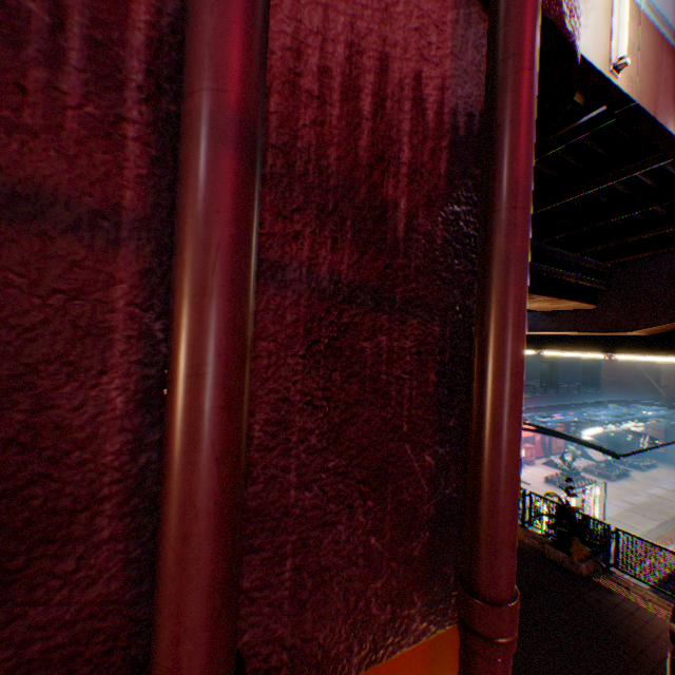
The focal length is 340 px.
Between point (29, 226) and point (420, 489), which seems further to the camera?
point (420, 489)

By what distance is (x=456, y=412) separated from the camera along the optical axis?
151cm

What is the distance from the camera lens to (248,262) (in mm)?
787

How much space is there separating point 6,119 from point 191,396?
30.2 inches

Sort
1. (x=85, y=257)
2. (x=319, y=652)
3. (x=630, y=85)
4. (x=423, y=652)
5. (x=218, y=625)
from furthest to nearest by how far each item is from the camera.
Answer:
1. (x=630, y=85)
2. (x=423, y=652)
3. (x=319, y=652)
4. (x=85, y=257)
5. (x=218, y=625)

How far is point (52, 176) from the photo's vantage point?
81 cm

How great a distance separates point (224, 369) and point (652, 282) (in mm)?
12440

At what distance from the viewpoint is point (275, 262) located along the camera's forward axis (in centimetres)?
109

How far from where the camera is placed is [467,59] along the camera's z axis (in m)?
1.51

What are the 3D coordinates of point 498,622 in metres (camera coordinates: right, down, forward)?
(0.59, 1.04, 1.23)

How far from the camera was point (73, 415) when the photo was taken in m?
0.84

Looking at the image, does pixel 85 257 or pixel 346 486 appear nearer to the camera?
pixel 85 257

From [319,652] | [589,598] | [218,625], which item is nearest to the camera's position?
[218,625]

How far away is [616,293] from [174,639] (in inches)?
503

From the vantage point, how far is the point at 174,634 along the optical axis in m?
0.72

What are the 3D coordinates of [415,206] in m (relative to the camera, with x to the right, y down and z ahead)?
(0.31, -0.53, 1.37)

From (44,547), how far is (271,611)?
685 mm

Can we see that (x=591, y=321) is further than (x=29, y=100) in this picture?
Yes

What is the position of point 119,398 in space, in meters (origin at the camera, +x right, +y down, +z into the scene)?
(-0.57, 0.16, 0.89)

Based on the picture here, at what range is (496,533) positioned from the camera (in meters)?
1.25

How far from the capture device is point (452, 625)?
4.99ft

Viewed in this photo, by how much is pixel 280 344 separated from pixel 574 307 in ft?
42.0

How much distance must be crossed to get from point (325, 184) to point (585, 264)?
1105 centimetres
